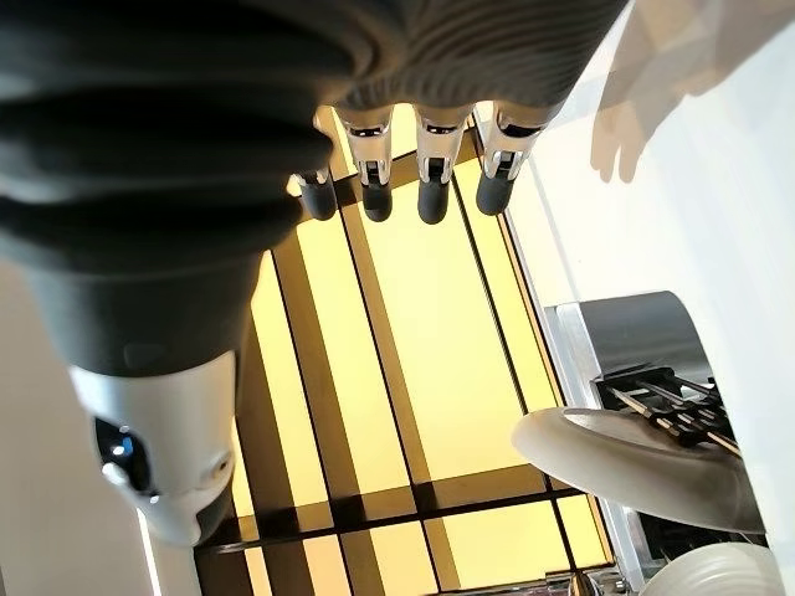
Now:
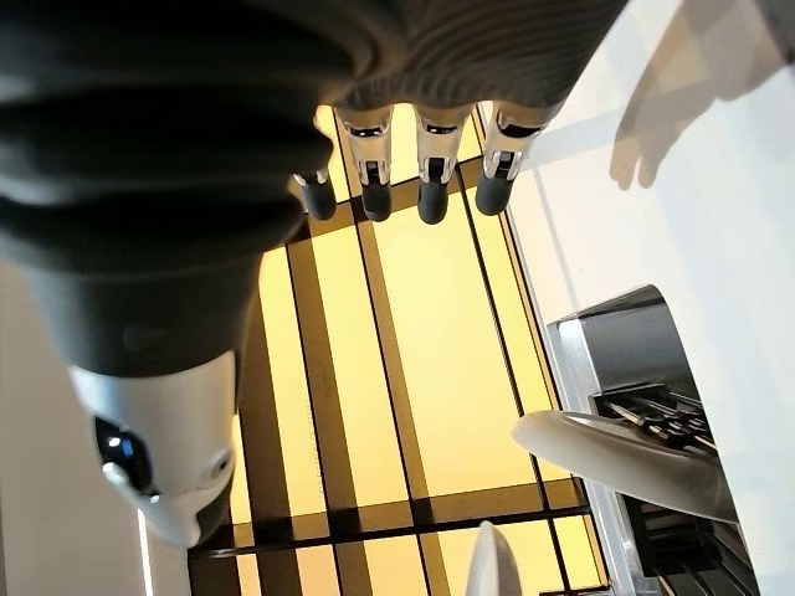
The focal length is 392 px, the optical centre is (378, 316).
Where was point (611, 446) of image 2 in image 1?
[622, 455]
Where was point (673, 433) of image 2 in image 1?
[684, 430]
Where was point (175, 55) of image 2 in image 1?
on the gripper
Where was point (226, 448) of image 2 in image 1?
on the gripper
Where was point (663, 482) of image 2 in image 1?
[679, 494]
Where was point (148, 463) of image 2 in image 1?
on the gripper
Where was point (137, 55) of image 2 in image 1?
on the gripper
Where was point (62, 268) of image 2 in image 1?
on the gripper
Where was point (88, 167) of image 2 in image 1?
on the gripper
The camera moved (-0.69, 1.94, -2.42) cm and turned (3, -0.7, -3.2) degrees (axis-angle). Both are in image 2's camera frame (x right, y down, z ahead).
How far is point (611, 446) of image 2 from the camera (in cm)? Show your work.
Match in image 1: (622, 455)
Lens distortion: small
Without the rotation = (622, 455) rotated by (-3, 0.7, 3.2) degrees = (625, 494)
Shift in y = 494 − 446 = 48 px
Pixels from centre = 494 − 316 = 178 px
Depth = (focal length × move down − pixels from centre × move ahead) ÷ shift = (392 × 1.94 − 178 × (-2.42)) ÷ 48 = (760.48 − (-430.76)) ÷ 48 = 1191.24 ÷ 48 = 24.8 cm
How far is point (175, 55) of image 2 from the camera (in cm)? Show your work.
Match in image 1: it moves with the camera, so can't triangulate
Depth by eye ≈ 4.4 cm
